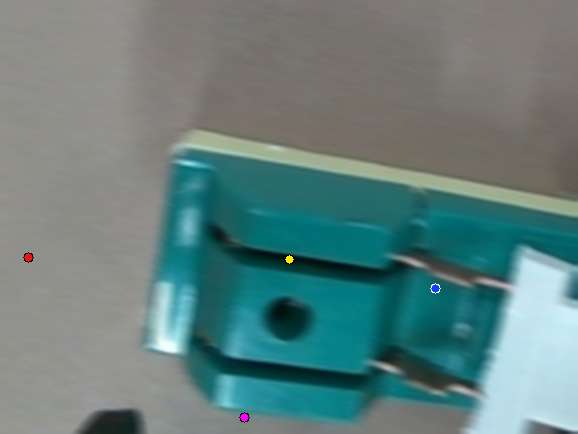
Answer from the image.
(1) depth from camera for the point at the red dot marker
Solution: 21.8 centimeters
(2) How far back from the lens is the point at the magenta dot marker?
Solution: 22.6 centimeters
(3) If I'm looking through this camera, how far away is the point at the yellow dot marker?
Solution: 16.9 centimeters
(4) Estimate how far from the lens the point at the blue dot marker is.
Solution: 17.8 centimeters
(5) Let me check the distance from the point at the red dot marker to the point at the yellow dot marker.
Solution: 7.7 centimeters
